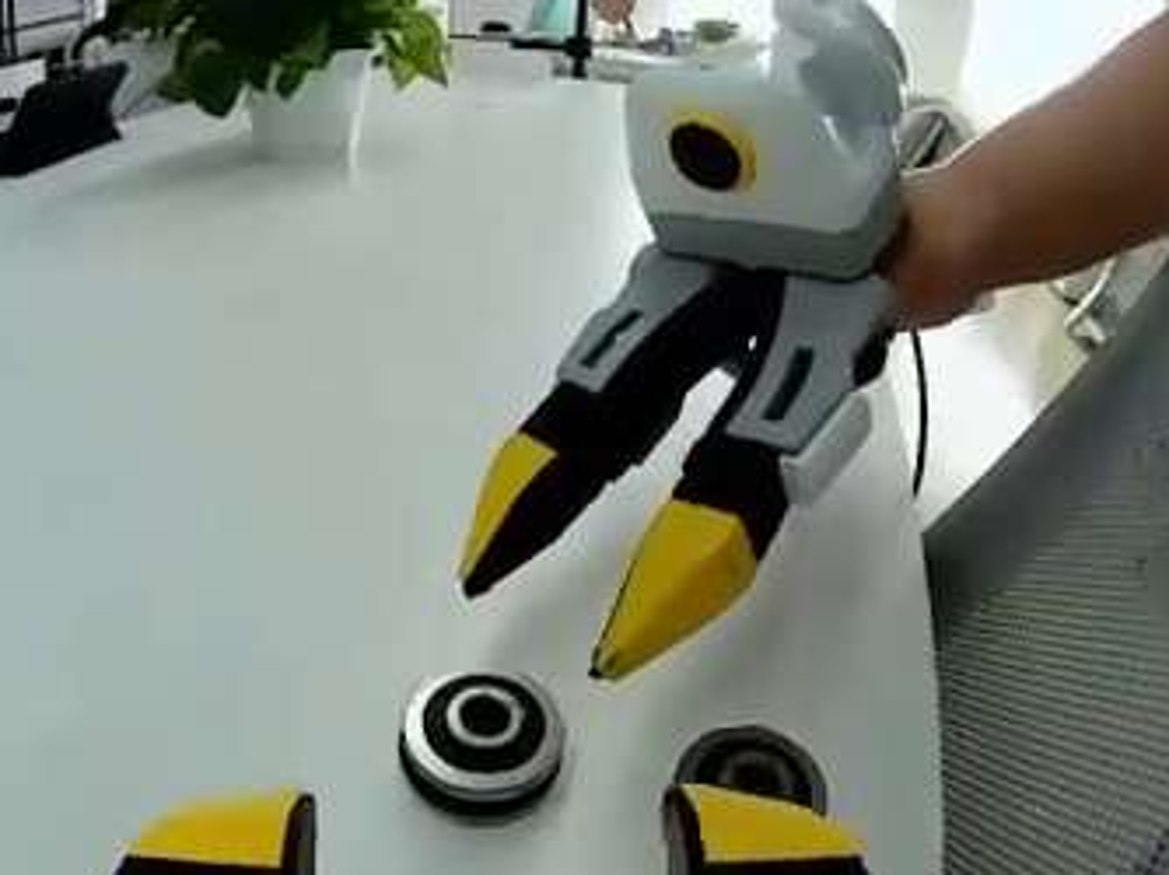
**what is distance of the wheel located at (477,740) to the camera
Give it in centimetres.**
17.4 cm.

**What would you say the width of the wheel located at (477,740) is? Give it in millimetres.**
41 mm.

